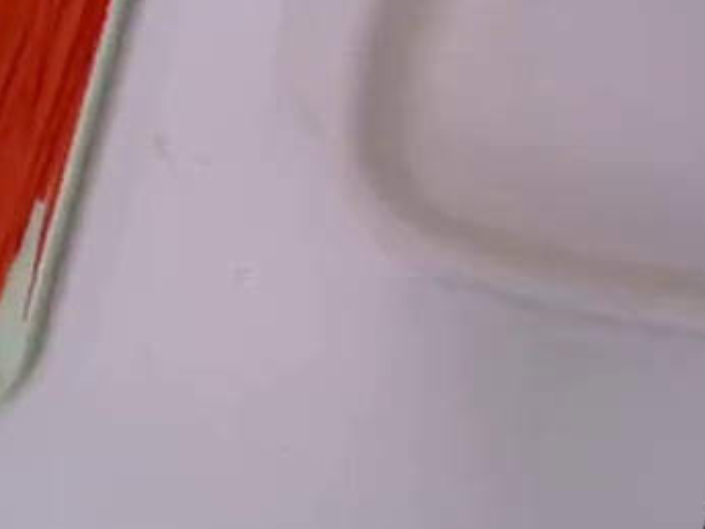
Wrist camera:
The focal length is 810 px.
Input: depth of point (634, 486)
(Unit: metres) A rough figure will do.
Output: 0.28
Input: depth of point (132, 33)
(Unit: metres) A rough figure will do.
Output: 0.33
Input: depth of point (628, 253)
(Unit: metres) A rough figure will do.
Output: 0.28
